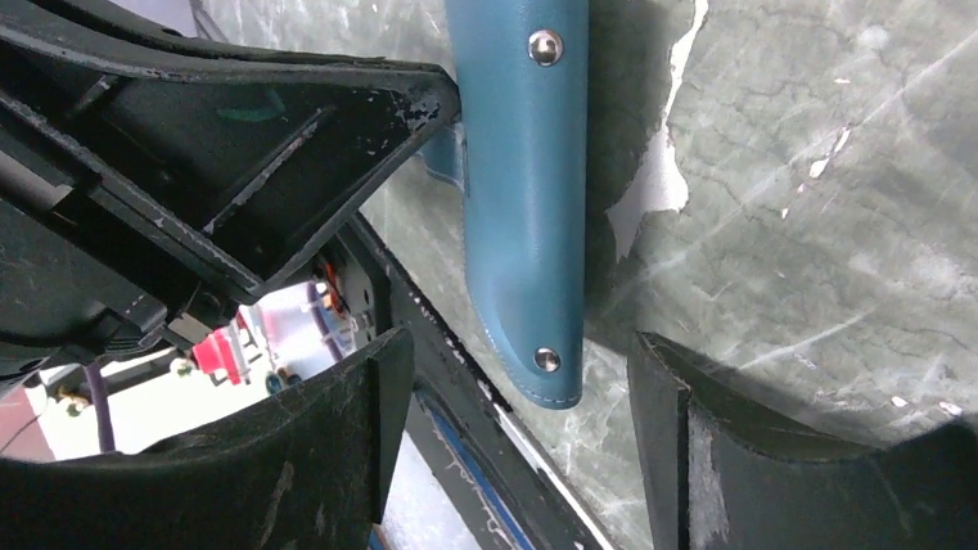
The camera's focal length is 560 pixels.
Estimate how far the metal stud at (545, 41) sits to the left or right of the gripper tips. Give it in mm.
=> right 6
Along the gripper's pointing direction, how far is the fingertip plane from the metal stud at (545, 41), in mm? Digits only.
=> 24
